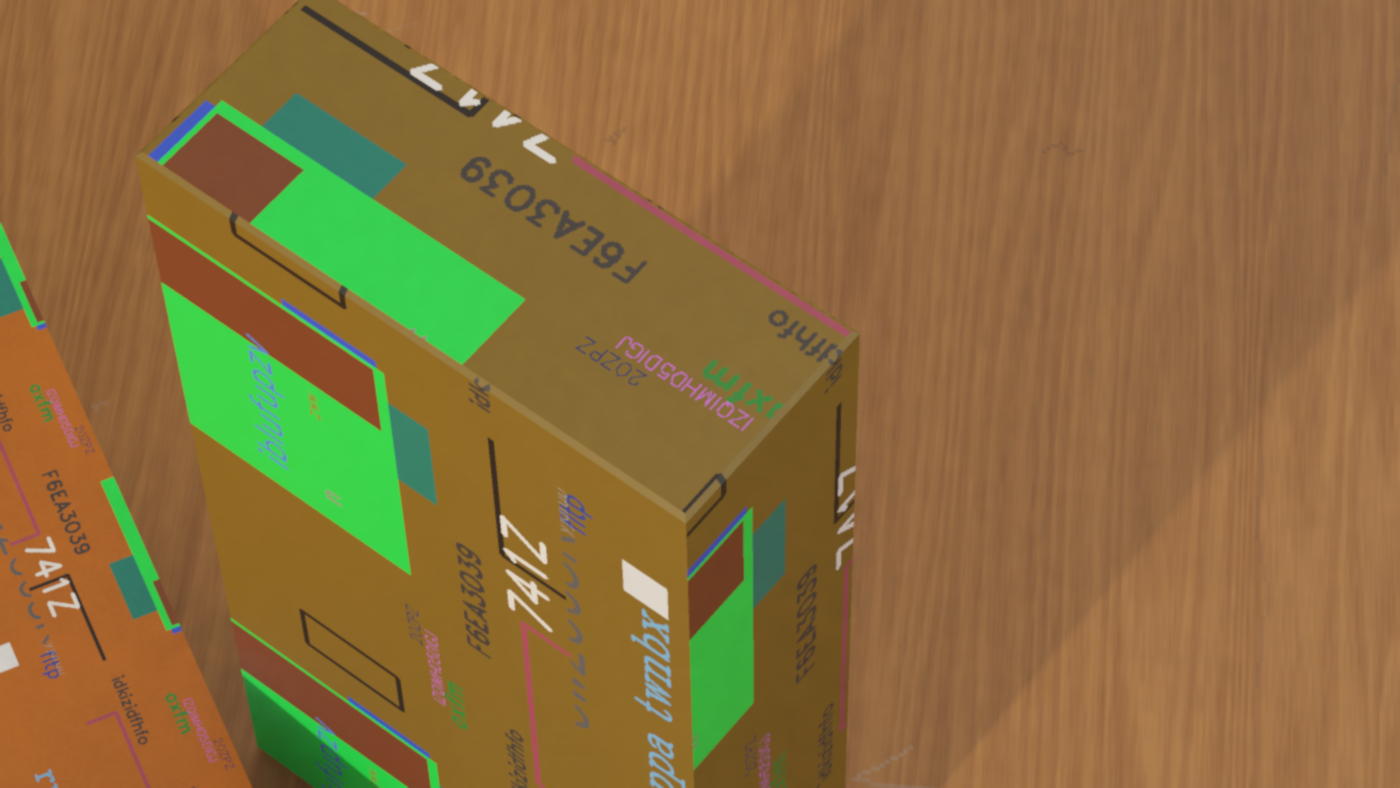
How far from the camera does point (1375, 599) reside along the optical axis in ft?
2.537

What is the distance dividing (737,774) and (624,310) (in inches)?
3.61

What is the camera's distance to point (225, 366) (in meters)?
0.646

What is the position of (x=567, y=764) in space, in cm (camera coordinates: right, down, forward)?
(-2.0, 5.7, 66.9)

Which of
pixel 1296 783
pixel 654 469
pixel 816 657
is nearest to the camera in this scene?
pixel 654 469

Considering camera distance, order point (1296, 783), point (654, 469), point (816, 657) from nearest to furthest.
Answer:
1. point (654, 469)
2. point (816, 657)
3. point (1296, 783)

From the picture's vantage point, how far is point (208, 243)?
618mm

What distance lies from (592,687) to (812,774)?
6.0cm

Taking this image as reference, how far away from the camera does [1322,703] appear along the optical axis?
76.2 cm

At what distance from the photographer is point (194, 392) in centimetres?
66.1

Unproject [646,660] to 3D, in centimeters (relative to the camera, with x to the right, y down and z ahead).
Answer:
(-0.8, 3.8, 62.0)

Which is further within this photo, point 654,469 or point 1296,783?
point 1296,783

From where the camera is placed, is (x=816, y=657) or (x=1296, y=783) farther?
(x=1296, y=783)

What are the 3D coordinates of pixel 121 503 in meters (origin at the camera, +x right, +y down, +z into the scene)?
(-0.100, 0.019, 0.753)

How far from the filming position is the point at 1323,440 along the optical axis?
0.791 m

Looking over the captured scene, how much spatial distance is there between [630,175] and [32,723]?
167mm

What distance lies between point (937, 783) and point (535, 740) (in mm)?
108

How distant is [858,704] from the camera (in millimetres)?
763

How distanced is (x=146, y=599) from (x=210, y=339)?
11.1 cm

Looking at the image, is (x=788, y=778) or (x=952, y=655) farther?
(x=952, y=655)

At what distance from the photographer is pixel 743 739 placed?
0.649m

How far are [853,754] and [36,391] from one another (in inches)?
6.15

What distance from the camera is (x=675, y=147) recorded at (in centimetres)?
82.9
